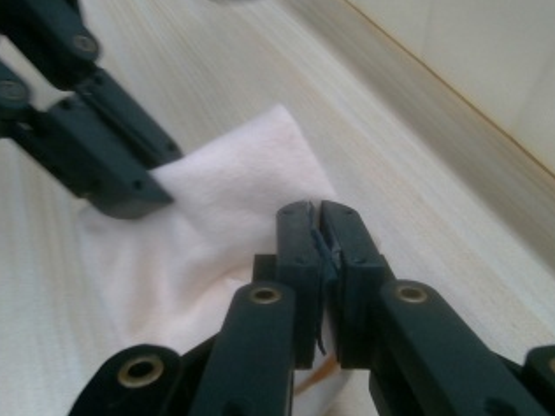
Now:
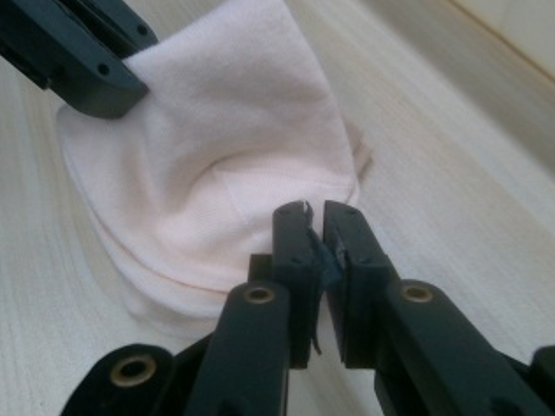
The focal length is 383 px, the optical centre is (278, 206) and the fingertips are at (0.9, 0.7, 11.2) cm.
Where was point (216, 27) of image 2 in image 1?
[231, 144]
